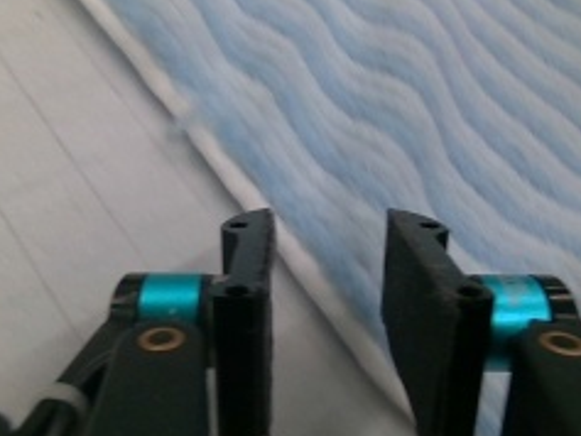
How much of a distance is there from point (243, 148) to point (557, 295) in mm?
86

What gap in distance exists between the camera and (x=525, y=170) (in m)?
0.17

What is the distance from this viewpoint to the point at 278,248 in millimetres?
127

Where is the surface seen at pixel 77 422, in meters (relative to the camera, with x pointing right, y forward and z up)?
(-0.026, 0.063, -0.025)

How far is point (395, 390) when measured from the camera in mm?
115

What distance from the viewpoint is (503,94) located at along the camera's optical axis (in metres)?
0.18

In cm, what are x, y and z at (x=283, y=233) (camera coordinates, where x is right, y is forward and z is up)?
(-0.2, 12.9, -0.4)

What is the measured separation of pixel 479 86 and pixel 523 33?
1.83 inches

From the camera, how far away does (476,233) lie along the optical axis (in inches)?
5.67

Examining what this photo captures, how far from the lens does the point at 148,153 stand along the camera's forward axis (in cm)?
13.2

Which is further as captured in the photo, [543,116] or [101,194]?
[543,116]

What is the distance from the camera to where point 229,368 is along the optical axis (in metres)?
0.07

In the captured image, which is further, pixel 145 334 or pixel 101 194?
pixel 101 194

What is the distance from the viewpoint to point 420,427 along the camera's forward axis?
0.264 ft

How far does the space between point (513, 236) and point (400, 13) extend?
0.308 ft

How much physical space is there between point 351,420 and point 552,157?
114mm

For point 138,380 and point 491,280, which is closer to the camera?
point 138,380

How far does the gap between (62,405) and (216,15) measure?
13.6 centimetres

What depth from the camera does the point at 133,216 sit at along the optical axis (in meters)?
0.12

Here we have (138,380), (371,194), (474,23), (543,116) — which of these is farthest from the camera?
(474,23)

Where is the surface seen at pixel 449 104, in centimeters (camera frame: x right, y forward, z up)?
(5.1, 17.4, 3.7)

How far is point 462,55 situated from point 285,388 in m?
0.14

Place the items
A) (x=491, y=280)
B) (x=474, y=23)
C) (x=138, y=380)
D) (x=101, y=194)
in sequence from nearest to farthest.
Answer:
(x=138, y=380) < (x=491, y=280) < (x=101, y=194) < (x=474, y=23)
